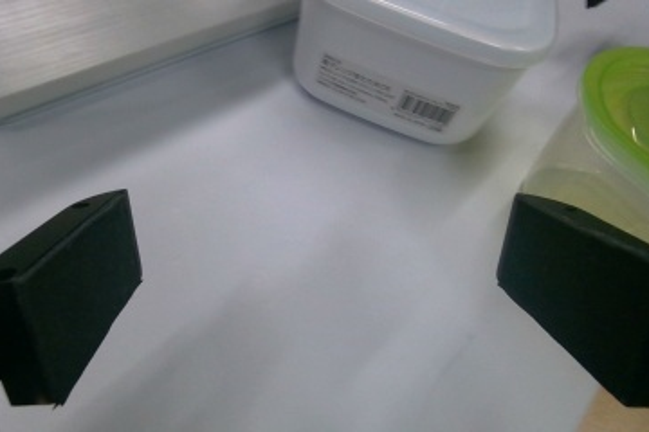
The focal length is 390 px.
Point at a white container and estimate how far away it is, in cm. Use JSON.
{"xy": [424, 63], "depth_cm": 16.9}
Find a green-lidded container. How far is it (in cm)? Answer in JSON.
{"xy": [622, 135], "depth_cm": 13.6}
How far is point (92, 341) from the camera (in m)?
0.075
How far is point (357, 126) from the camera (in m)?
0.208
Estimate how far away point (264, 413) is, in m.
0.125
